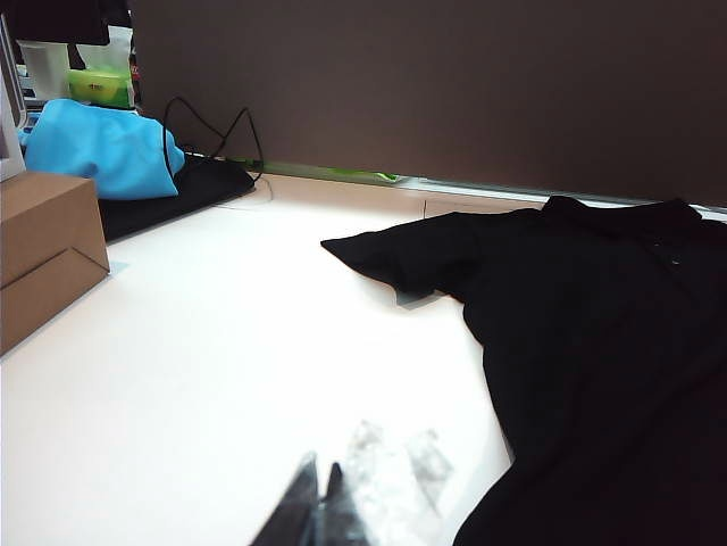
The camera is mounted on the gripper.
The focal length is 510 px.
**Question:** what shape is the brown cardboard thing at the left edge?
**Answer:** rectangular box shape

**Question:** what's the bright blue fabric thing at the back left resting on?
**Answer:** a flat black item

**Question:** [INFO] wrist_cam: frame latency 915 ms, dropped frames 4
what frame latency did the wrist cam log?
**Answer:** 915 ms

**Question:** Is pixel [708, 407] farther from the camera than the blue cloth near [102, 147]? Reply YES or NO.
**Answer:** NO.

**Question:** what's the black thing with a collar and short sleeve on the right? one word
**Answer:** shirt

